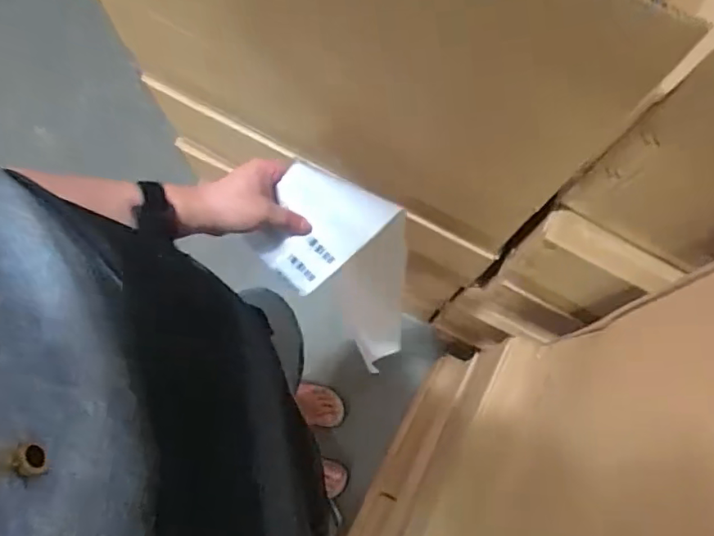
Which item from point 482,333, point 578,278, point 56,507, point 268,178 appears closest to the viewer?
point 56,507

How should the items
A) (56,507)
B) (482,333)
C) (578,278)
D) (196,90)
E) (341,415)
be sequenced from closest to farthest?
(56,507) → (578,278) → (196,90) → (482,333) → (341,415)

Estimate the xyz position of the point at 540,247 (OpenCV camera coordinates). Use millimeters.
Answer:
(207, -23, 639)

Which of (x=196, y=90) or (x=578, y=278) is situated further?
(x=196, y=90)

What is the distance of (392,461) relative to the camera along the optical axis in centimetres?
120.4

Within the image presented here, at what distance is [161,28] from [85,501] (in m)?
0.603

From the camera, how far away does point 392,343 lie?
0.900 metres

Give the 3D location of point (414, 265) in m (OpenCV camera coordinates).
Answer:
(0.118, -0.006, 1.165)

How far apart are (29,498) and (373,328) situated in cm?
72.4

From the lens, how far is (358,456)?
1.383 meters

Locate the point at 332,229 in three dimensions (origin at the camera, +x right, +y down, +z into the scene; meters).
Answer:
(-0.025, -0.039, 0.571)

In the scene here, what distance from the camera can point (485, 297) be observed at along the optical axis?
0.956m

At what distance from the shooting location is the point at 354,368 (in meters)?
1.469

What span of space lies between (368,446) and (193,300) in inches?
45.55

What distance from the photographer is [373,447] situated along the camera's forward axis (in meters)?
1.390

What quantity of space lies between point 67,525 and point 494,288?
779 millimetres

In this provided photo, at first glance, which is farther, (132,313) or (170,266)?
(170,266)

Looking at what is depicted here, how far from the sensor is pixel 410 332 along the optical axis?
1423 millimetres

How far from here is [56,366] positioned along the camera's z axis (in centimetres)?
21.3

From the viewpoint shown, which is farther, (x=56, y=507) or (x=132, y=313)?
(x=132, y=313)

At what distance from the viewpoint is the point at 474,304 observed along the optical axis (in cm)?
103.9
